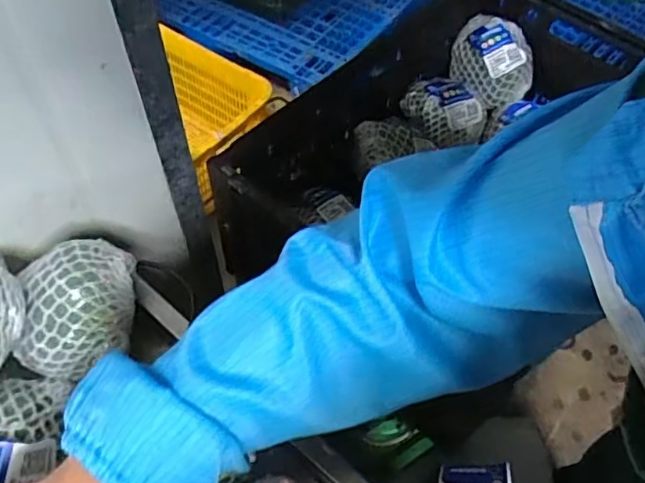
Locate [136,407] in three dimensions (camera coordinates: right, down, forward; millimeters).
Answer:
(-104, 94, 329)

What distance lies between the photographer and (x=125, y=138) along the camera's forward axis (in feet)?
2.107

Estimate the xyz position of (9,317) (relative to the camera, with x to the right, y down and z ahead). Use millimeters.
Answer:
(-252, 62, 479)

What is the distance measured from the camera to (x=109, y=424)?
33.0cm

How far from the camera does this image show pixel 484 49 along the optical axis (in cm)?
94.1

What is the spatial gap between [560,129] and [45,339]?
439mm

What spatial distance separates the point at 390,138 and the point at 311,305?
549 millimetres

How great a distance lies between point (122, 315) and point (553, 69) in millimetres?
858

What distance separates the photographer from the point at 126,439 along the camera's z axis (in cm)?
32.4

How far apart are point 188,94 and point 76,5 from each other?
1664mm

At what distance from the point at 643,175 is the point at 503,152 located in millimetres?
90

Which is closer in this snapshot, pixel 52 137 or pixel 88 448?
pixel 88 448

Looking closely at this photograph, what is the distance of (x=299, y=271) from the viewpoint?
0.355 metres

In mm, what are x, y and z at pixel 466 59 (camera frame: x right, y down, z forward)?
(245, -309, 963)

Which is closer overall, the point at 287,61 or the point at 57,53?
the point at 57,53

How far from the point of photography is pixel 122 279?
0.539 meters

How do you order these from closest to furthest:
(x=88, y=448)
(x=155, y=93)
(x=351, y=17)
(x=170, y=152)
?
(x=88, y=448) < (x=155, y=93) < (x=170, y=152) < (x=351, y=17)

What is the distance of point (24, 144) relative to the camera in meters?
0.549

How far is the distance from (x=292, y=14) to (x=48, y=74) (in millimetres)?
2400

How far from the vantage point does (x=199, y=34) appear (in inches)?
105.45

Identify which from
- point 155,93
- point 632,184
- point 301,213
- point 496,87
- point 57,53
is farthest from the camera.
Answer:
point 496,87

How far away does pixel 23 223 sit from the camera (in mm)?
589

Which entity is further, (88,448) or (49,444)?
(49,444)
